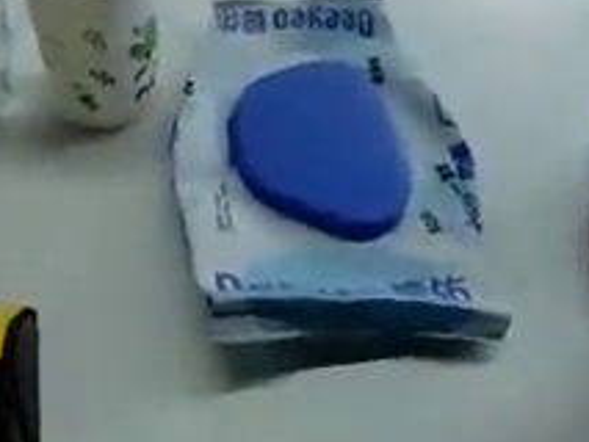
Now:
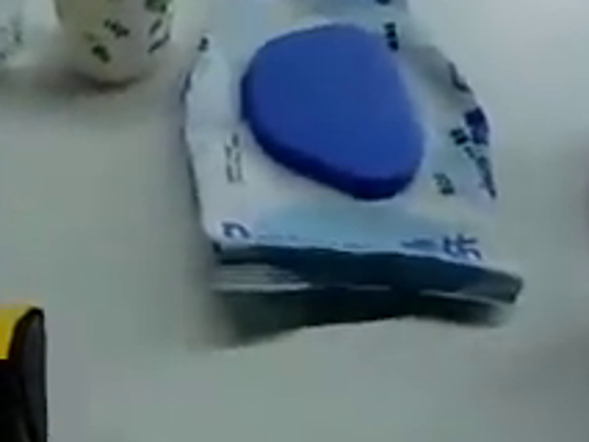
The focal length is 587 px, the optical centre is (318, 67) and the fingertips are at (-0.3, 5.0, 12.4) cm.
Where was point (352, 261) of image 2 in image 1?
[343, 308]
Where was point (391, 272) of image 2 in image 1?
[381, 316]
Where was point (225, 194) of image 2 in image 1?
[216, 245]
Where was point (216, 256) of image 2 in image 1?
[209, 309]
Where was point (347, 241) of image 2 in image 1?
[337, 287]
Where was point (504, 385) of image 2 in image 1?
[497, 418]
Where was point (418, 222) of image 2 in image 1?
[407, 263]
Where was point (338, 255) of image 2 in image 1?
[329, 304]
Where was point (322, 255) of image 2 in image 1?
[312, 304]
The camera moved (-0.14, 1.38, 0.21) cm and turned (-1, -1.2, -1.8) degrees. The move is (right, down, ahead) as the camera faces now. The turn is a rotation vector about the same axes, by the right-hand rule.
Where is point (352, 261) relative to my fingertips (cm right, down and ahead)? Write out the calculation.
Match in image 1: (343, 308)
Lens distortion: too large to triangulate
Depth by eye ≈ 16.9 cm
Right of the camera ≈ 1.0 cm
Down from the camera ≈ 5.8 cm
From the fingertips = (right, down, depth) − fingertips = (1.0, 5.8, 16.9) − (-0.3, 5.0, 12.4) = (1.3, 0.8, 4.5) cm
If I closed now, would that point be between the fingertips? no
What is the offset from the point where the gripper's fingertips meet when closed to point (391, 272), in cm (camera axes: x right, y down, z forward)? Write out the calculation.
Match in image 1: (381, 316)
Lens distortion: too large to triangulate
Depth by eye ≈ 17.3 cm
Right of the camera ≈ 2.3 cm
Down from the camera ≈ 6.3 cm
From the fingertips = (right, down, depth) − fingertips = (2.3, 6.3, 17.3) − (-0.3, 5.0, 12.4) = (2.6, 1.3, 4.9) cm
If I closed now, would that point be between the fingertips? no
